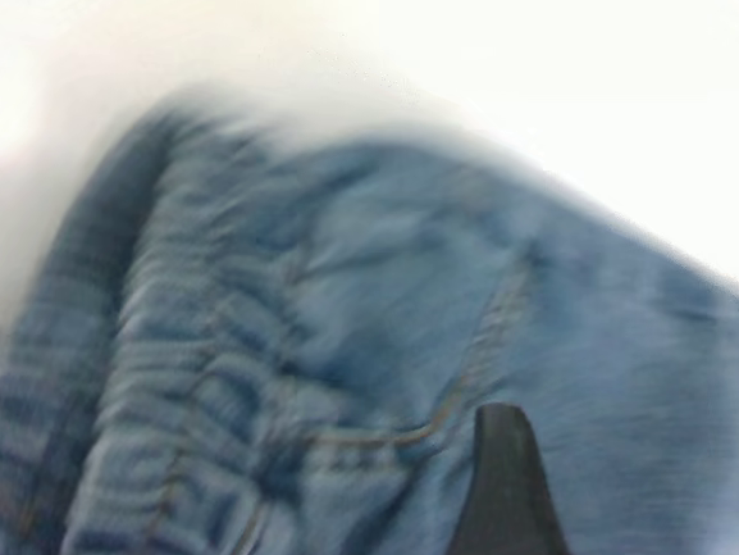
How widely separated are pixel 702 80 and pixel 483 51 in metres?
0.093

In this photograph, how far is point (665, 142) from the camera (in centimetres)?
26.5

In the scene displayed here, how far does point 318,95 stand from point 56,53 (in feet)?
0.207

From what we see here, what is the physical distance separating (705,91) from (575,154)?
6.7cm

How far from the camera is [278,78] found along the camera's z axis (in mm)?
203

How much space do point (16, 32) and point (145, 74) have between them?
2.8 cm

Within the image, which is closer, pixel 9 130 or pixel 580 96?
pixel 9 130

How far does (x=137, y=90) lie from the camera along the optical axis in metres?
0.187

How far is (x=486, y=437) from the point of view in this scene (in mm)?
113

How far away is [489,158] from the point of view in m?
0.230

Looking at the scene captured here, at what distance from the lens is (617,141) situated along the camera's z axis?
255 millimetres

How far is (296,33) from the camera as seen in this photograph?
207 millimetres

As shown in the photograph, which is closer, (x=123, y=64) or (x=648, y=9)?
(x=123, y=64)

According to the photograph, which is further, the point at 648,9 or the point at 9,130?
the point at 648,9

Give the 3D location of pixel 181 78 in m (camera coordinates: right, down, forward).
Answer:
(-0.045, -0.048, 0.192)

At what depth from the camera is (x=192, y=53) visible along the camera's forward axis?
0.636 ft

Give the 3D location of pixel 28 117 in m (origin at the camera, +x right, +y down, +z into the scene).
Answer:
(-0.074, -0.035, 0.175)

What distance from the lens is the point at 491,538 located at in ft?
0.290

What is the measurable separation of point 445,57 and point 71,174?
0.359 ft

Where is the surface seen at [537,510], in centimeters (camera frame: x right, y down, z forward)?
(2.0, 2.8, 9.4)
